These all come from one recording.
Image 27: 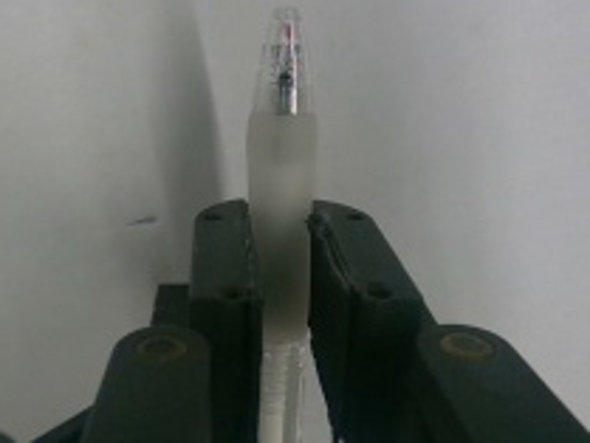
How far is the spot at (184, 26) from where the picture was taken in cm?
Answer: 11.6 cm.
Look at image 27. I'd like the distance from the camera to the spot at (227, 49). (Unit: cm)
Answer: 12.0 cm.
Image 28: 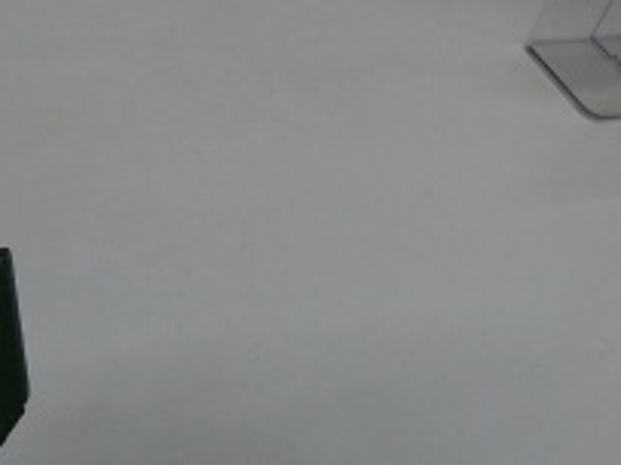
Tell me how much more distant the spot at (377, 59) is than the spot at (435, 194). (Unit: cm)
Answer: 5.2 cm.
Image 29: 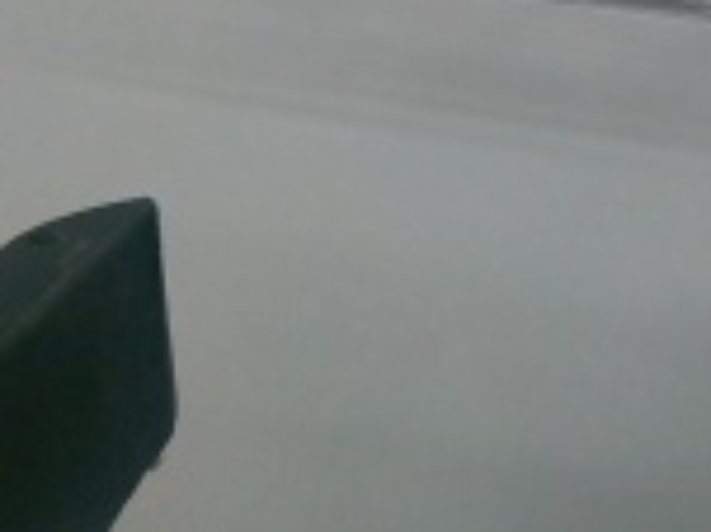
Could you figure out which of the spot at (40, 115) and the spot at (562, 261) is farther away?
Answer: The spot at (40, 115).
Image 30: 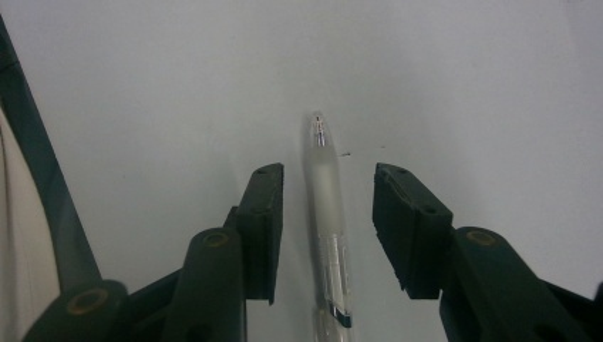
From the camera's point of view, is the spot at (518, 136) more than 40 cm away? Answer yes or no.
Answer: No.
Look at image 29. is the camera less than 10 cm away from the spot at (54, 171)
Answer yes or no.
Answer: No.
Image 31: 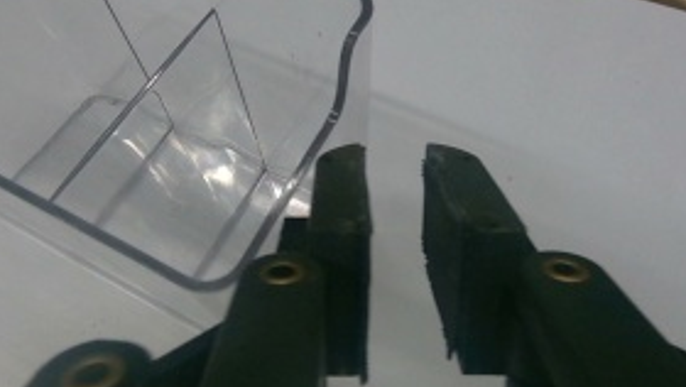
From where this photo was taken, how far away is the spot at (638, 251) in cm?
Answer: 18.0 cm.
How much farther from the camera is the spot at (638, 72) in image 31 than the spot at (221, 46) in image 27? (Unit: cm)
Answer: 9.4 cm.
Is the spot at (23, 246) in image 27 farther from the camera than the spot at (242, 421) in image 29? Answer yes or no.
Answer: No.
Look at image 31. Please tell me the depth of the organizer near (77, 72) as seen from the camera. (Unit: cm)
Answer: 20.7 cm.
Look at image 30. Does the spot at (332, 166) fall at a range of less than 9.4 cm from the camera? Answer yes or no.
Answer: No.
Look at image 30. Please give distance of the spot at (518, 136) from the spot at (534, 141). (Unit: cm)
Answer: 1.0 cm.
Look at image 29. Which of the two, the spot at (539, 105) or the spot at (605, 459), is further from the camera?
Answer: The spot at (539, 105).
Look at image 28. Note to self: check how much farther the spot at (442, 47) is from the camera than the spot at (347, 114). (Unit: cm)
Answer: 4.7 cm.
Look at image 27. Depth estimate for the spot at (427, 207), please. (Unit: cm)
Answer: 14.7 cm.
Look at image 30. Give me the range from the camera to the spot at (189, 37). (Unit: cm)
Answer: 14.0 cm.
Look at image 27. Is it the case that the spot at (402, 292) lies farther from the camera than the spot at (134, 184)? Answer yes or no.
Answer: No.
